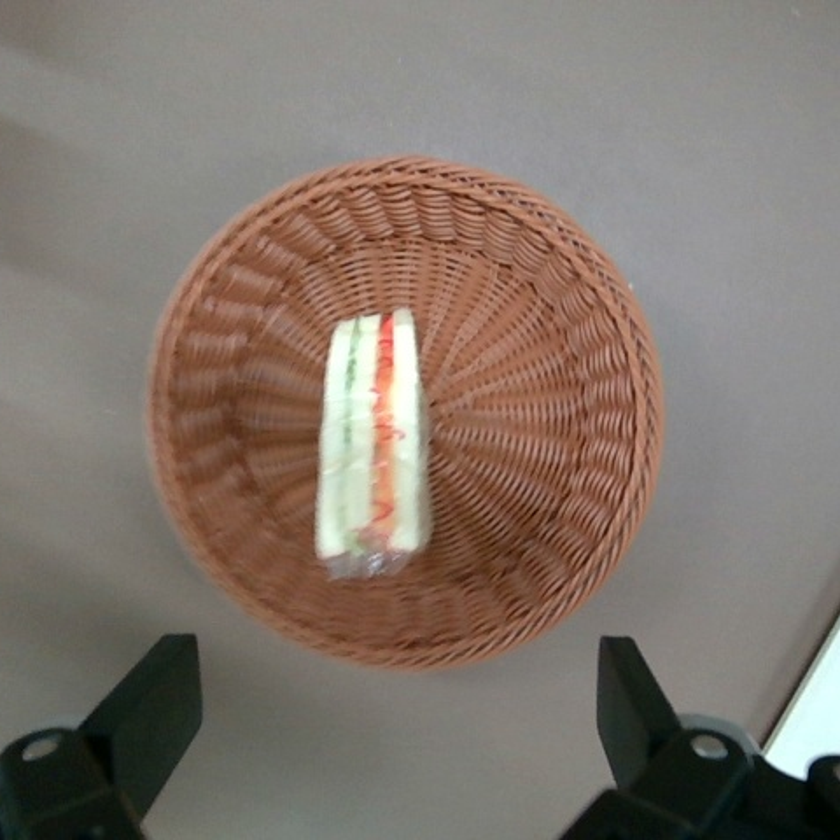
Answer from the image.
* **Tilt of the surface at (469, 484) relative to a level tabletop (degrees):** 4
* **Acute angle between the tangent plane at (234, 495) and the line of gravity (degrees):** 38
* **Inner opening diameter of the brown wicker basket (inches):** 11
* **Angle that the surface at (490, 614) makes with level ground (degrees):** 60
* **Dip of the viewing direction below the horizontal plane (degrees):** 81
